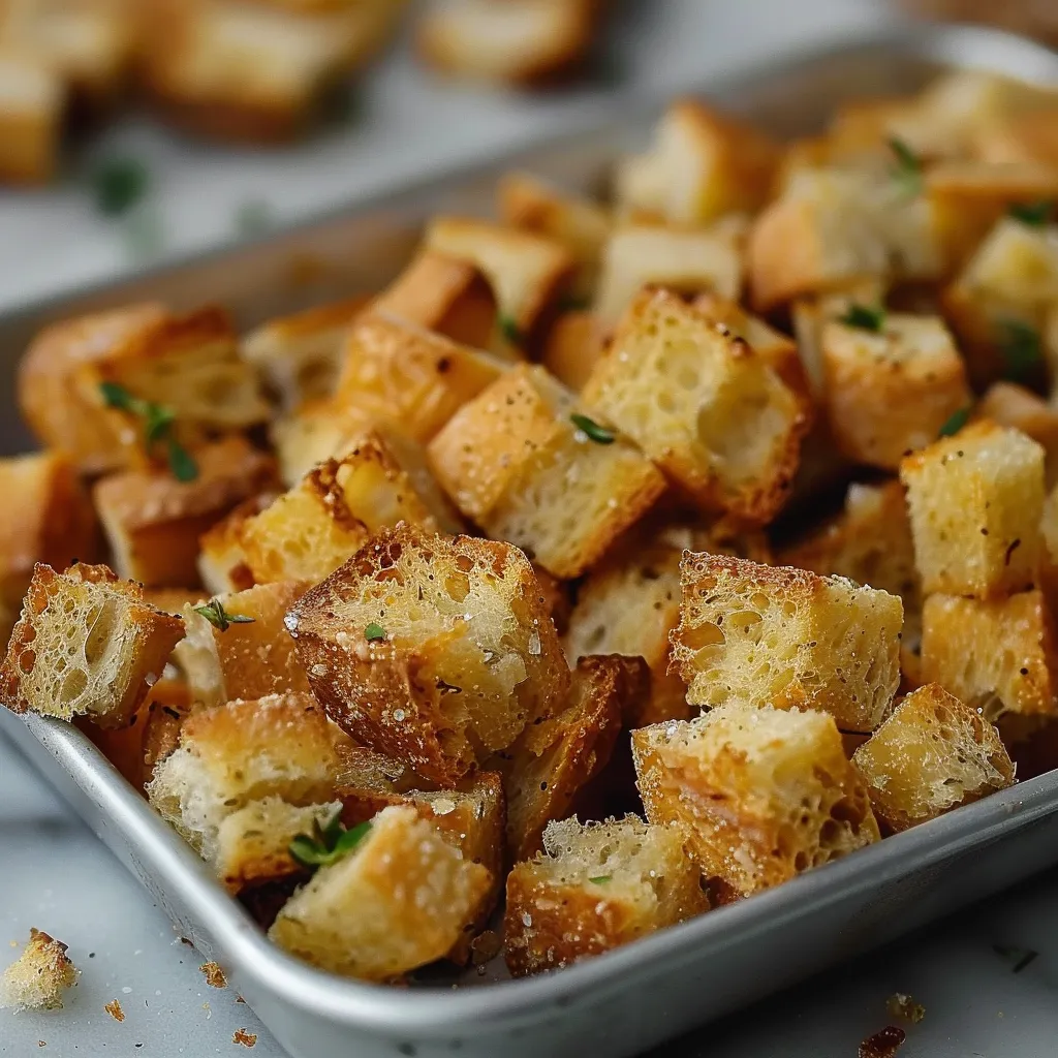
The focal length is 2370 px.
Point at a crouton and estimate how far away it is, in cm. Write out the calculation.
Pixel: (431, 649)
Opposite edges: (296, 607), (566, 689)
Apparent span = √((566 - 296)² + (689 - 607)²) = 282 px
Real span ≈ 2.8 cm
Depth = focal length · real span / apparent span = 2370 · 2.8 / 282 = 23.5 cm
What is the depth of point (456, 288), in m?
0.297
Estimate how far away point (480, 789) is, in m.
0.234
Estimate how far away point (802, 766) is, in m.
0.221
